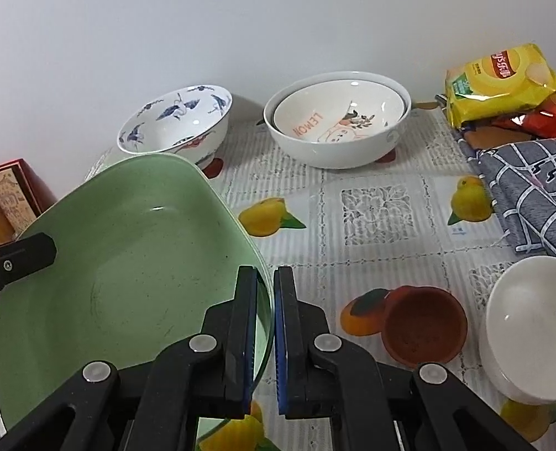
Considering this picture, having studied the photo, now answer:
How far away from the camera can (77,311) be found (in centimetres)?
15.2

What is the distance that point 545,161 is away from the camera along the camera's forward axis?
30.6cm

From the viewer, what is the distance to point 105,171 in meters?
0.162

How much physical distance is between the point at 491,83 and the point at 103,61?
0.628 meters

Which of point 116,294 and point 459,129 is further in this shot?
point 459,129

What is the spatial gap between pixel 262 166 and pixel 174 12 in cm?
28.2

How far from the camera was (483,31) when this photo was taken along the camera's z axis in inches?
16.04

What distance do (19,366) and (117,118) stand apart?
1.846 ft

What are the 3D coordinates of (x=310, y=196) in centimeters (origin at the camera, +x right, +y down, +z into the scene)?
(3.9, -3.4, 40.1)

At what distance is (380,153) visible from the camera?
38.9 centimetres

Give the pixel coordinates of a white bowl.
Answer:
(545, 333)

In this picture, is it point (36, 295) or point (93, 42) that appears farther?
point (93, 42)

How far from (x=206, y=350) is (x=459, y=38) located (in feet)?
1.856

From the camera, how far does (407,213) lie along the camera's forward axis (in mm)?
364

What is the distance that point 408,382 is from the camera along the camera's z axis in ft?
0.224

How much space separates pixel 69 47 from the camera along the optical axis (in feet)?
1.546

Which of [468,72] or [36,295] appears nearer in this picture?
[36,295]

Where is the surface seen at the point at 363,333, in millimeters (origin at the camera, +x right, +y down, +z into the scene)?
(76, 96, 286)
